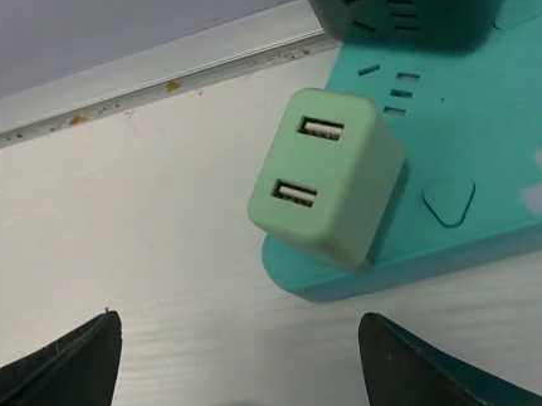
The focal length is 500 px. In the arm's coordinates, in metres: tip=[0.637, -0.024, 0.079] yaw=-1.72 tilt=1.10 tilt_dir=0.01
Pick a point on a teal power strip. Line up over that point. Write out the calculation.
Teal power strip: at (511, 146)
Spot straight below the gripper: (284, 336)
Error right in the picture ≈ 0.081 m
Error up in the picture ≈ 0.052 m
Picture right, in the arm's axes = (cos(yaw), sin(yaw)) = (cos(-1.72), sin(-1.72)) = (-0.149, -0.989)
Picture up, in the arm's axes = (-sin(yaw), cos(yaw)) = (0.989, -0.149)
Move = error right * picture right + error up * picture up = 0.081 * (-0.149, -0.989) + 0.052 * (0.989, -0.149) = (0.039, -0.088) m
Target = tip + move = (0.637, -0.024) + (0.039, -0.088) = (0.676, -0.112) m
Distance to move = sqrt(0.039^2 + (-0.088)^2) = 0.096 m
Lined up before the move (within 0.02 m)? 0.096 >= 0.02, so no
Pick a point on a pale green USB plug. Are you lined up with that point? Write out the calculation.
Pale green USB plug: at (327, 177)
Spot straight below the gripper: (284, 336)
Error right in the picture ≈ 0.032 m
Error up in the picture ≈ 0.033 m
Picture right, in the arm's axes = (cos(yaw), sin(yaw)) = (cos(-1.72), sin(-1.72)) = (-0.149, -0.989)
Picture up, in the arm's axes = (-sin(yaw), cos(yaw)) = (0.989, -0.149)
Move = error right * picture right + error up * picture up = 0.032 * (-0.149, -0.989) + 0.033 * (0.989, -0.149) = (0.028, -0.037) m
Target = tip + move = (0.637, -0.024) + (0.028, -0.037) = (0.665, -0.061) m
Distance to move = sqrt(0.028^2 + (-0.037)^2) = 0.046 m
Lined up (within 0.02 m)? 0.046 >= 0.02, so no
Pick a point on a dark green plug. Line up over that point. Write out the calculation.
Dark green plug: at (396, 3)
Spot straight below the gripper: (284, 336)
Error right in the picture ≈ 0.052 m
Error up in the picture ≈ 0.091 m
Picture right, in the arm's axes = (cos(yaw), sin(yaw)) = (cos(-1.72), sin(-1.72)) = (-0.149, -0.989)
Picture up, in the arm's axes = (-sin(yaw), cos(yaw)) = (0.989, -0.149)
Move = error right * picture right + error up * picture up = 0.052 * (-0.149, -0.989) + 0.091 * (0.989, -0.149) = (0.082, -0.065) m
Target = tip + move = (0.637, -0.024) + (0.082, -0.065) = (0.719, -0.089) m
Distance to move = sqrt(0.082^2 + (-0.065)^2) = 0.105 m
Lined up before the move (within 0.02 m)? 0.105 >= 0.02, so no
